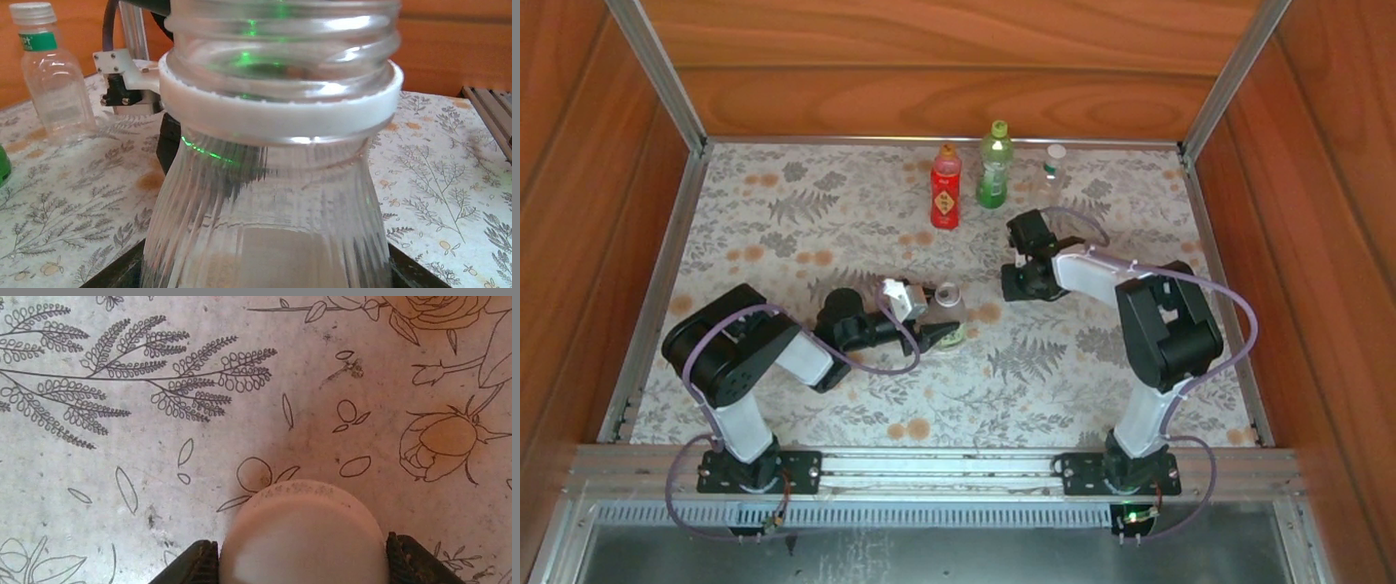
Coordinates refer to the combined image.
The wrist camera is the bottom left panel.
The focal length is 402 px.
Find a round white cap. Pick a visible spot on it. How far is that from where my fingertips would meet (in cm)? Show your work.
Where the fingertips would meet: pixel (304, 557), depth ≈ 9.6 cm
Round white cap: pixel (304, 569), depth ≈ 8.7 cm
Forward = object depth - fingertip depth = 8.7 - 9.6 = -0.9 cm
Right of the fingertips ≈ 0.0 cm
Down from the fingertips ≈ 0.0 cm
Total distance = √(forward² + right² + down²) = √((-0.9)² + 0.0² + 0.0²) = 0.9 cm
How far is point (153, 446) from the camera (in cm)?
10.4
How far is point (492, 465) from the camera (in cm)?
9.6
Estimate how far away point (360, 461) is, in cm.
9.9
